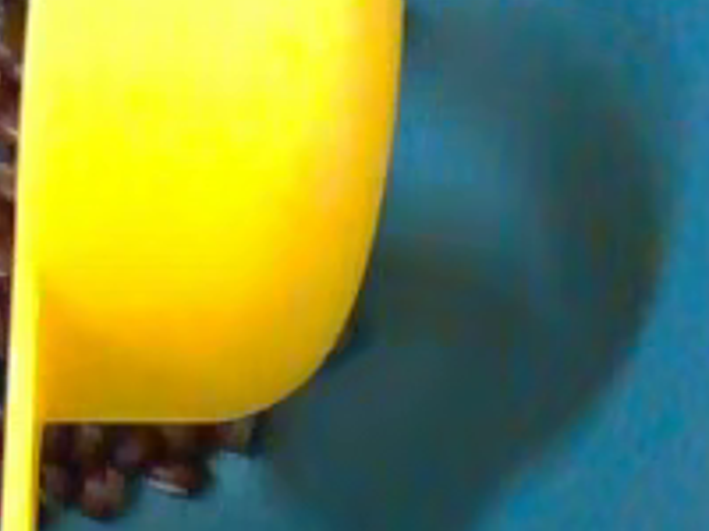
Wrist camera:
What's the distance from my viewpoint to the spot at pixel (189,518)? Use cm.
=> Roughly 14.8 cm from the viewpoint.
